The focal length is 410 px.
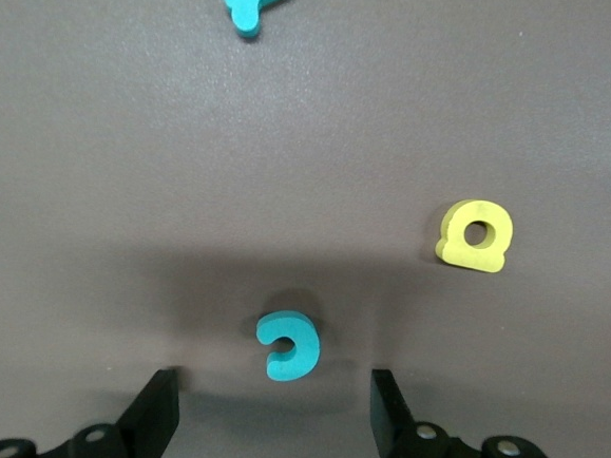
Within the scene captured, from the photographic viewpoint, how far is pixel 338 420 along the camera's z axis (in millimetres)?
160

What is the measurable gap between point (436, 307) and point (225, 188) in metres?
0.091

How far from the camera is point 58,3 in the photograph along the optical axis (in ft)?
0.440

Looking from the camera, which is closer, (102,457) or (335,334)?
(102,457)

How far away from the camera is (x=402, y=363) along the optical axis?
15.9cm

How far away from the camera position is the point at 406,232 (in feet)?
0.501

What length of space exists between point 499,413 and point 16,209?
0.654 feet

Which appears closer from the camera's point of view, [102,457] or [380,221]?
[102,457]

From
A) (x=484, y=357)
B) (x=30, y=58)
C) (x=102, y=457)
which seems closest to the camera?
(x=102, y=457)

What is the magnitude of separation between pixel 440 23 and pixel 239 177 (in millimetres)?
90

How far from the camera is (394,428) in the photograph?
0.383ft

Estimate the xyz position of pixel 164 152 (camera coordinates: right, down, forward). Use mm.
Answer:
(-50, -27, 143)

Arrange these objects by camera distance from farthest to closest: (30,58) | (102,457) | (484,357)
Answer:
(484,357) > (30,58) > (102,457)

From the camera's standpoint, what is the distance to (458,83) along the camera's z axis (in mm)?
147

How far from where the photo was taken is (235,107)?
14.3cm

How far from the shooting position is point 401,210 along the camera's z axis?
15.2cm

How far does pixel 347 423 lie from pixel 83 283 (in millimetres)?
114

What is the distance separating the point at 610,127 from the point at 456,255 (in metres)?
0.077

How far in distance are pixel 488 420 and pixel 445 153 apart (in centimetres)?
10.9

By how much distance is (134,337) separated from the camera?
15.0 cm

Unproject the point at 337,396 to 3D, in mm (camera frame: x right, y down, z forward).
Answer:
(12, 65, 159)

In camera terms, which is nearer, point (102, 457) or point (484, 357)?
point (102, 457)

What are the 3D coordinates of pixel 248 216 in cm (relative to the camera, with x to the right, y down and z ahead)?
(-2.1, -0.4, 14.8)
